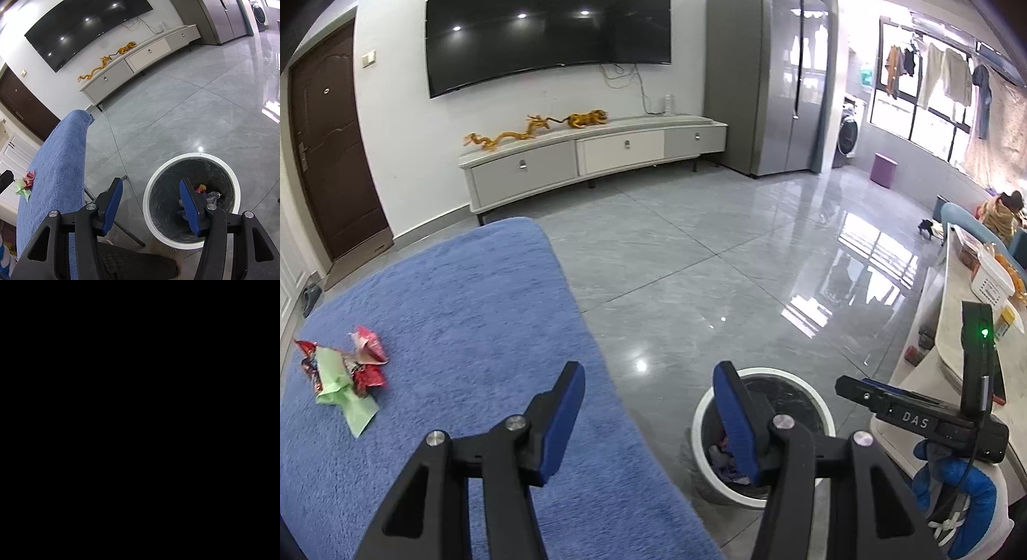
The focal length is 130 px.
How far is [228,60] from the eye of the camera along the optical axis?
3.125 feet

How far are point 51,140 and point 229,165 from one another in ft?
2.530

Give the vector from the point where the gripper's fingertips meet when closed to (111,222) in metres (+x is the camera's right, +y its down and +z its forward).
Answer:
(-0.032, 0.010, -0.053)

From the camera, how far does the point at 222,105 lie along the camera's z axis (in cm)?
68.5

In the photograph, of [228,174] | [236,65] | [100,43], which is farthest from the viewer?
[100,43]

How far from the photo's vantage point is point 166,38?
131.4 cm

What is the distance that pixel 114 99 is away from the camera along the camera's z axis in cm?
164.6

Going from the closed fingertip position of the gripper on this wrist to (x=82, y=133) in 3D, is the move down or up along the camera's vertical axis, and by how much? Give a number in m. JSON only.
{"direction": "up", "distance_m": 0.068}

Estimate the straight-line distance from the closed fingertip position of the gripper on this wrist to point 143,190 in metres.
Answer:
0.565

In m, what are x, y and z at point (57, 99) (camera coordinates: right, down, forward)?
(-1.206, -0.594, 1.585)

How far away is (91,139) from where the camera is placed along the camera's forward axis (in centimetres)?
130.8

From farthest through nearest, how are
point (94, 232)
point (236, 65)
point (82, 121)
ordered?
point (236, 65)
point (82, 121)
point (94, 232)

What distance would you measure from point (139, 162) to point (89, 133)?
2.977 ft

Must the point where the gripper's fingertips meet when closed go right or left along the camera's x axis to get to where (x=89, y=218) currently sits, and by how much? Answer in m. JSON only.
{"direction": "left", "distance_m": 0.042}

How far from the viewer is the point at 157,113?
0.971m

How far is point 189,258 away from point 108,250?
34.5cm

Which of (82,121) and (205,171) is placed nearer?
(205,171)

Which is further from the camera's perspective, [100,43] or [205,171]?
[100,43]

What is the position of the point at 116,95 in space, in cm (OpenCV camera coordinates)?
(-32.3, -59.5, 170.5)

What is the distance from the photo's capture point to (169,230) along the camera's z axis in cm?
28.6

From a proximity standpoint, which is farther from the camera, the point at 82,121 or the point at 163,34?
the point at 163,34

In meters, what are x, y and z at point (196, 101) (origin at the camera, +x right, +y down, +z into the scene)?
(0.381, -0.271, 0.835)

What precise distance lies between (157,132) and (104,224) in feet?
2.634

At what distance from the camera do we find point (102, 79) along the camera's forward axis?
1.421 meters

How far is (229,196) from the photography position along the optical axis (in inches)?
10.04

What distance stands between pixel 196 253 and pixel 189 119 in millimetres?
714

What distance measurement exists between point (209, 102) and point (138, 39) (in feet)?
4.639
